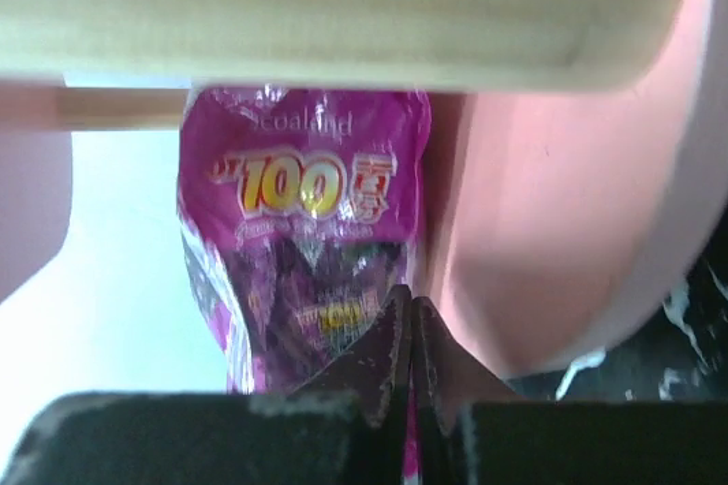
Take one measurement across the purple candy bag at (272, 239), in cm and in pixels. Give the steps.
True size ≈ 7.0 cm
Edge pixels: (181, 236), (415, 245)
Size in pixels = sqrt((415 - 181)^2 + (245 - 236)^2) = 234 px
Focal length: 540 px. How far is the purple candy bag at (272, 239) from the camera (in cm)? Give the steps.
Depth = focal length * true size / size in pixels = 540 * 7.0 / 234 = 16.2 cm
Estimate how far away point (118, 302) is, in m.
0.555
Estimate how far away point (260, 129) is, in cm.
15.7
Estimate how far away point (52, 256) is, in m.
0.307
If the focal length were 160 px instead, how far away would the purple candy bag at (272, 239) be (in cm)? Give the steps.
Depth = focal length * true size / size in pixels = 160 * 7.0 / 234 = 4.8 cm
